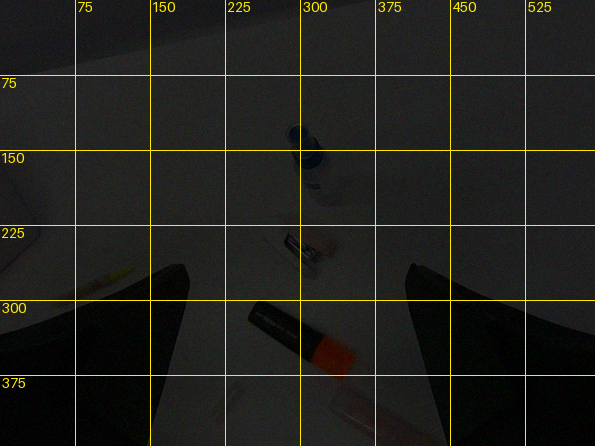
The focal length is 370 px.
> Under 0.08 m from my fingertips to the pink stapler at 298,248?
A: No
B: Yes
A
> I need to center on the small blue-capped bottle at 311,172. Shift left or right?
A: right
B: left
A
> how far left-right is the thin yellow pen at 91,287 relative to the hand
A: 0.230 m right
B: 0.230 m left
B
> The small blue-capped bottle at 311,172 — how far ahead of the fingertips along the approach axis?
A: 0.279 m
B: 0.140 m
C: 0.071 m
B
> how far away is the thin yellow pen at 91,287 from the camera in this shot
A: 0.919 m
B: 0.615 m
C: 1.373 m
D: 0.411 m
D
